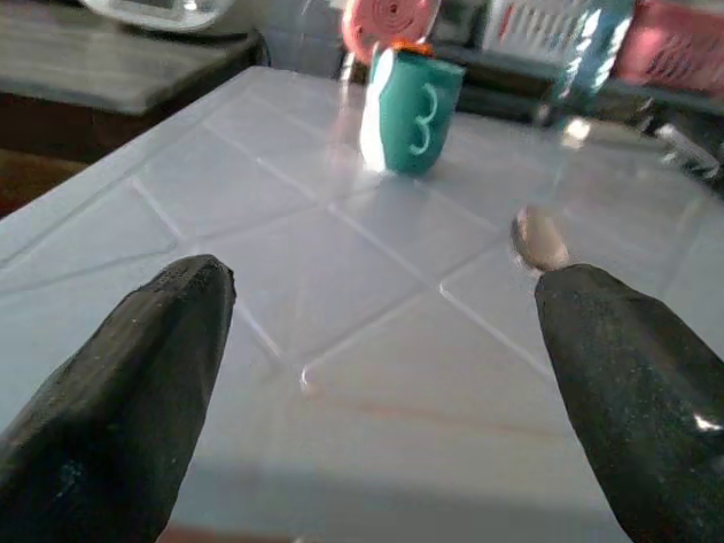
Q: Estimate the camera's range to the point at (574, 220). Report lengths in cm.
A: I'd say 38.0 cm.
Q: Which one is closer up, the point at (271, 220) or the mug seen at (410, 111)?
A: The point at (271, 220).
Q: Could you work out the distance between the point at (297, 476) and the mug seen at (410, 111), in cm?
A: Approximately 28.5 cm.
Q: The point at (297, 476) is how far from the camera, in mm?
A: 139 mm or so.
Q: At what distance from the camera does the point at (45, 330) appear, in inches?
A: The point at (45, 330) sits about 6.4 in away.
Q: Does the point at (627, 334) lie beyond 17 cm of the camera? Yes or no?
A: no
